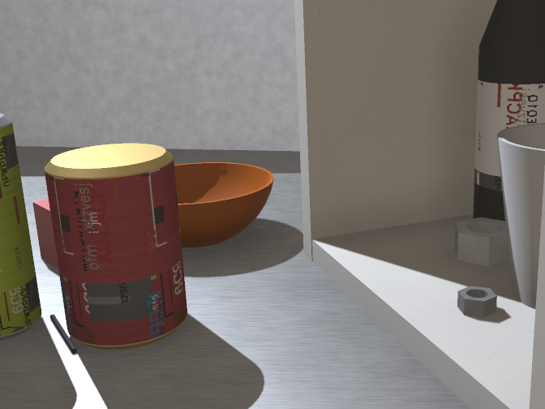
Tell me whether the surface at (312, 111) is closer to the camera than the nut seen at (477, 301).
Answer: No
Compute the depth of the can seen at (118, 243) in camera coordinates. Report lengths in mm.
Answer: 403 millimeters
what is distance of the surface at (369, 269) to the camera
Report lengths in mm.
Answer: 479 millimeters
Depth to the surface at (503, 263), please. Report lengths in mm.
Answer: 476 millimeters
